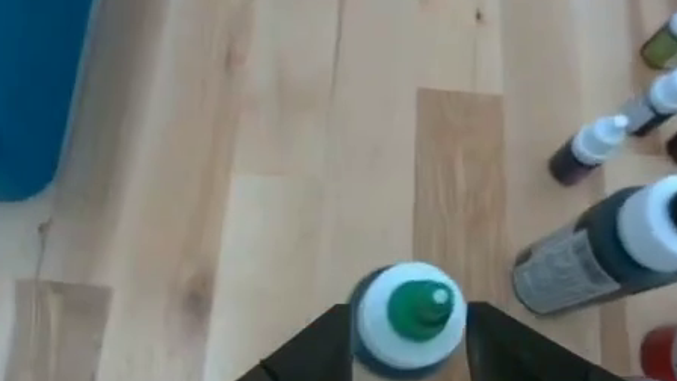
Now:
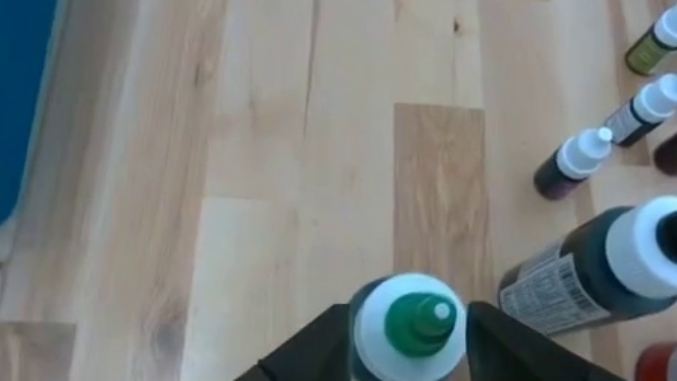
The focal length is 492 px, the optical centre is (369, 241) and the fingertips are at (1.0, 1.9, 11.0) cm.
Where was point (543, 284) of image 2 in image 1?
[556, 260]
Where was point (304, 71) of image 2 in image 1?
[330, 55]
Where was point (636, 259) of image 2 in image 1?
[647, 233]
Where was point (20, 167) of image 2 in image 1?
[60, 136]
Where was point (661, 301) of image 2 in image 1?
[669, 274]
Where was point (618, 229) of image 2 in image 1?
[630, 206]
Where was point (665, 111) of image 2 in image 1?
out of view
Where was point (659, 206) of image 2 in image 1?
[669, 184]
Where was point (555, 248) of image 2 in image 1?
[568, 227]
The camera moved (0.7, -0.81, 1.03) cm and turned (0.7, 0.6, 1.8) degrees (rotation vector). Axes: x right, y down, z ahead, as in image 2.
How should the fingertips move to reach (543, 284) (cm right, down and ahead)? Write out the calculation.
In image 1: (556, 260)
Lens distortion: small
Corrected for the turn = (556, 260) rotated by (-0.7, -0.6, -1.8) degrees = (551, 260)
Disparity in y = 260 - 284 = -24 px
Pixels from centre = 260 - 241 = 19 px
Depth = (focal length * move down - pixels from centre * move ahead) / disparity = (492 * (-0.81) - 19 * 1.03) / (-24) = (-398.52 - 19.57) / (-24) = -418.09 / (-24) = 17.4 cm
Right of the camera = (x - centre x) * depth / focal length = (543 - 369) * 17.4 / 492 = 6.2 cm
Down from the camera = (y - centre y) * depth / focal length = (284 - 241) * 17.4 / 492 = 1.5 cm
Offset = (right, down, depth) - fingertips = (6.2, 1.5, 17.4) - (1.0, 1.9, 11.0) = (5.2, -0.4, 6.4) cm
Between the fingers? no
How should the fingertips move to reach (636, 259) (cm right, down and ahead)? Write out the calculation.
In image 1: (647, 233)
Lens distortion: small
Corrected for the turn = (647, 233) rotated by (-0.7, -0.6, -1.8) degrees = (640, 230)
Disparity in y = 230 - 259 = -29 px
Pixels from centre = 230 - 241 = -11 px
Depth = (focal length * move down - pixels from centre * move ahead) / disparity = (492 * (-0.81) - (-11) * 1.03) / (-29) = (-398.52 - (-11.33)) / (-29) = -387.19 / (-29) = 13.4 cm
Right of the camera = (x - centre x) * depth / focal length = (636 - 369) * 13.4 / 492 = 7.3 cm
Down from the camera = (y - centre y) * depth / focal length = (259 - 241) * 13.4 / 492 = 0.5 cm
Offset = (right, down, depth) - fingertips = (7.3, 0.5, 13.4) - (1.0, 1.9, 11.0) = (6.3, -1.4, 2.4) cm
Between the fingers? no
